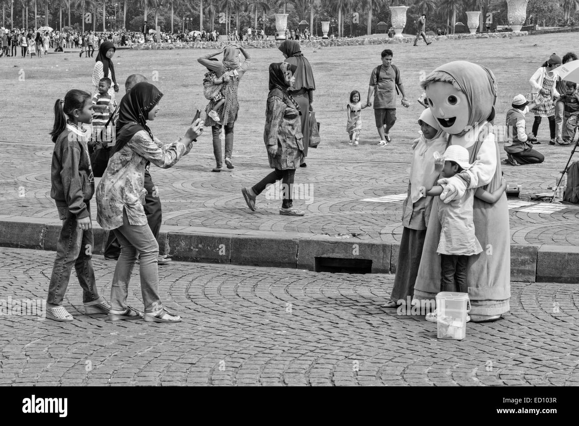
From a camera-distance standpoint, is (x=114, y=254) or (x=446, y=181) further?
(x=114, y=254)

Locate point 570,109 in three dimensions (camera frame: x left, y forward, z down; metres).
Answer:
(-5.17, 15.30, -1.90)

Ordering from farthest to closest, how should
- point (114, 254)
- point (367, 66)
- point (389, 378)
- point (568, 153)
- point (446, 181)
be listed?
point (367, 66)
point (568, 153)
point (114, 254)
point (446, 181)
point (389, 378)

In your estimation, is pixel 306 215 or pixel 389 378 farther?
pixel 306 215

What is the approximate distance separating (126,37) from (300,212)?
5936 cm

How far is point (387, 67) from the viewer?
15234 millimetres

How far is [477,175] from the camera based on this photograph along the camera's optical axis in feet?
17.8

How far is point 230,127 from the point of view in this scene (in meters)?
11.7

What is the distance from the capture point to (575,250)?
684 centimetres

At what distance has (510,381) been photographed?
14.5 feet

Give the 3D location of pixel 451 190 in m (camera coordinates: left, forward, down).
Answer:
(-1.05, 5.36, -0.15)

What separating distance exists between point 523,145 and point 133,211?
863 cm

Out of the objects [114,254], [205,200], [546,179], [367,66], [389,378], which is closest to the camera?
[389,378]

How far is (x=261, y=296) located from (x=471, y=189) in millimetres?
1812

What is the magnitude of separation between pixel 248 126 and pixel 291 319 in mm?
12886

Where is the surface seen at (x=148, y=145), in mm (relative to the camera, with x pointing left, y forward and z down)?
(923, 5434, -438)

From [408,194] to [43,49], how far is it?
4885 cm

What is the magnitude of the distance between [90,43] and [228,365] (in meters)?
43.9

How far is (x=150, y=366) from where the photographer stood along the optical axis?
4.66 meters

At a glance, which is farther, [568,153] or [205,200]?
[568,153]

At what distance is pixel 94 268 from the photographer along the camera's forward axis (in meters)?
7.28

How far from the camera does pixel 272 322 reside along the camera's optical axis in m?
5.59

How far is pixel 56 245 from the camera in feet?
26.3
